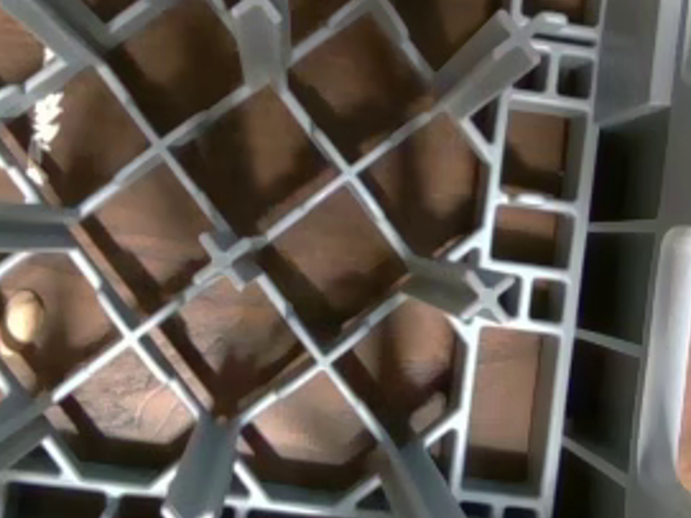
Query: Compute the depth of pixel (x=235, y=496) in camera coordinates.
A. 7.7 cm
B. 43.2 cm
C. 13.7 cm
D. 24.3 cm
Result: D. 24.3 cm
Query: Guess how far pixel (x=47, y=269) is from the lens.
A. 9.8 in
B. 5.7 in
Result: A. 9.8 in
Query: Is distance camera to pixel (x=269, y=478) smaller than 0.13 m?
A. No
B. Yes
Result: A. No
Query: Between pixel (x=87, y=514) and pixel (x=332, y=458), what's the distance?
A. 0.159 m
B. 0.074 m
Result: B. 0.074 m
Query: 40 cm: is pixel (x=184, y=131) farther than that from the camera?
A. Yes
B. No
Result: B. No
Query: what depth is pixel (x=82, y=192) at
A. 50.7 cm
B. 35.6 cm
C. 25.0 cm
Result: C. 25.0 cm
